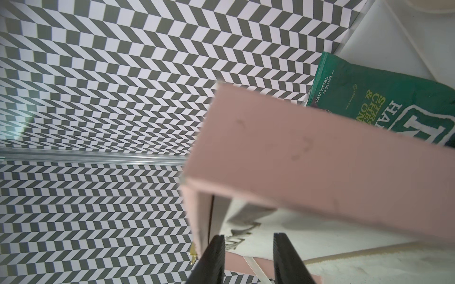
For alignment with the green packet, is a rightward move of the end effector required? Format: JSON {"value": true}
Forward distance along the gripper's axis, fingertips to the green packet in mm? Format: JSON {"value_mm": 122}
